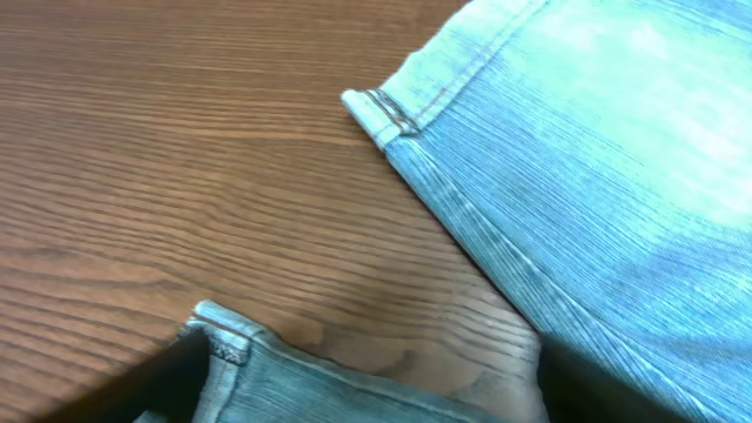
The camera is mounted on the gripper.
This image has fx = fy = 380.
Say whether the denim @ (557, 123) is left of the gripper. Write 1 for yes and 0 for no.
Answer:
0
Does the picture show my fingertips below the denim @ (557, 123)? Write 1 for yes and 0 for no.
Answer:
1
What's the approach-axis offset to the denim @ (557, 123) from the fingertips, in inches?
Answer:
4.5 in
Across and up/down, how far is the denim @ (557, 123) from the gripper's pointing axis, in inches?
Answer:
3.5 in to the right, 1.2 in up
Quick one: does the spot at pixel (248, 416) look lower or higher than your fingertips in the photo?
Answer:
lower
